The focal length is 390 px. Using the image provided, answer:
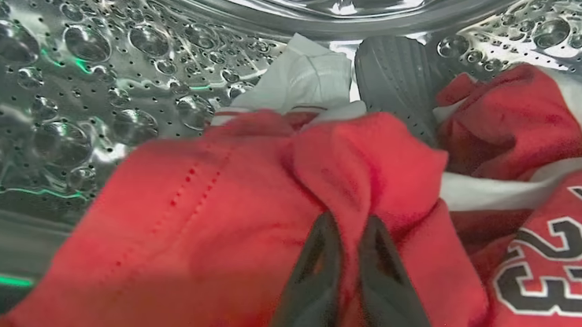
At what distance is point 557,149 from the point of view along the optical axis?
130mm

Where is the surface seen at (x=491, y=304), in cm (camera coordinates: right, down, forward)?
(5.4, 3.9, 9.7)

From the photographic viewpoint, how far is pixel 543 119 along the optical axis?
139mm

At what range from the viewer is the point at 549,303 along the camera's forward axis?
92 millimetres

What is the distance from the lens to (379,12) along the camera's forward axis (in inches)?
12.17

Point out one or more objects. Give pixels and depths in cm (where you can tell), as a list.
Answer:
- washing machine (10, 51): 21.4 cm
- red clothes (168, 222)

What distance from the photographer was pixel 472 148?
0.173 metres

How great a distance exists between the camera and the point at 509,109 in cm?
15.1

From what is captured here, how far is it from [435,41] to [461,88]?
8.7cm

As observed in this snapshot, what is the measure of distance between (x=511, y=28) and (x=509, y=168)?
17.9 cm

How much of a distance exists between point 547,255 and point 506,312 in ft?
0.071

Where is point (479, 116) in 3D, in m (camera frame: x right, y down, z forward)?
(0.087, -0.022, 0.167)

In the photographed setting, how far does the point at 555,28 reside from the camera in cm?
23.8

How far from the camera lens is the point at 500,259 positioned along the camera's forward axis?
0.352 ft
